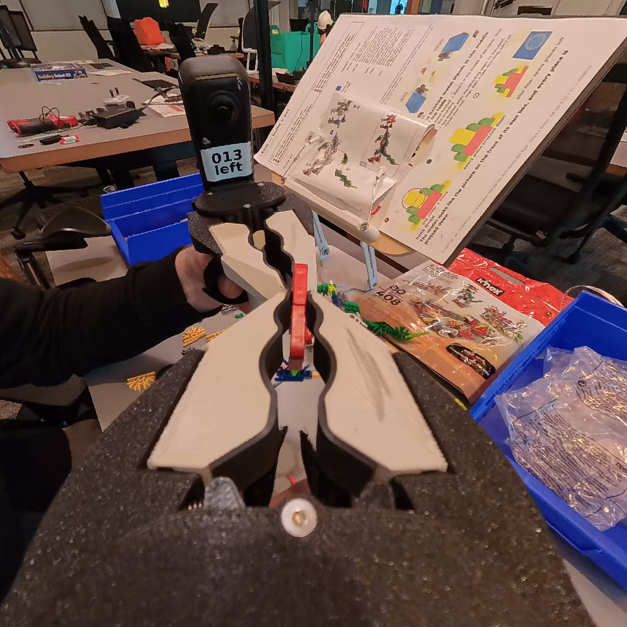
The grey table @ (x=292, y=402) lies at roughly 41.4 cm from the camera.
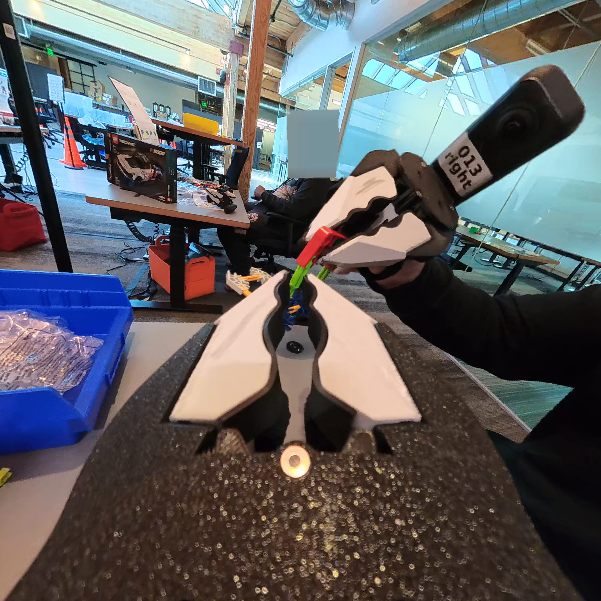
The red connector @ (x=320, y=242) lies at roughly 13.7 cm from the camera.
